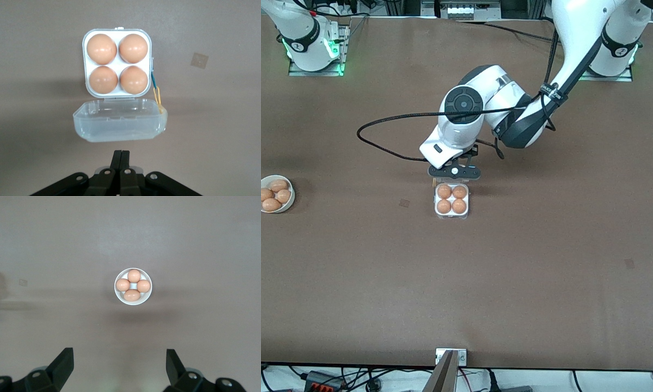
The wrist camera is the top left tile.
* **Euclidean distance the pale tray seen at (x=117, y=93) to the brown egg seen at (x=101, y=48):** 7 centimetres.
* **distance the spot at pixel (x=168, y=114) to the spot at pixel (x=144, y=166):** 12 centimetres.
* **range the spot at pixel (x=190, y=180) to the spot at pixel (x=249, y=86):** 24 centimetres.
* **the spot at pixel (x=190, y=180) z distance from camera:** 36 centimetres.
* **camera-nearest of the brown egg seen at (x=101, y=48) and the spot at pixel (x=168, y=114):** The brown egg seen at (x=101, y=48).
* **nearer the camera, the pale tray seen at (x=117, y=93) or the spot at pixel (x=206, y=152):** The pale tray seen at (x=117, y=93).
* **farther-by the spot at pixel (x=144, y=166) vs the spot at pixel (x=150, y=16):** 8 centimetres.
